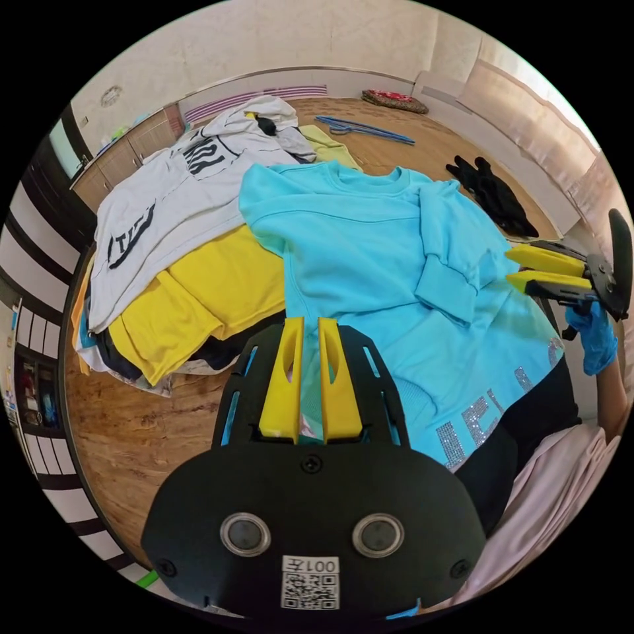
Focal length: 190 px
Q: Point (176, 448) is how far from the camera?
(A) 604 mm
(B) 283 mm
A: A
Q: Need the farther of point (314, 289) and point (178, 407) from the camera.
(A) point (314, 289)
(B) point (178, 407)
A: B
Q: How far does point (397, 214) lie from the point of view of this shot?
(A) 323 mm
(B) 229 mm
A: B
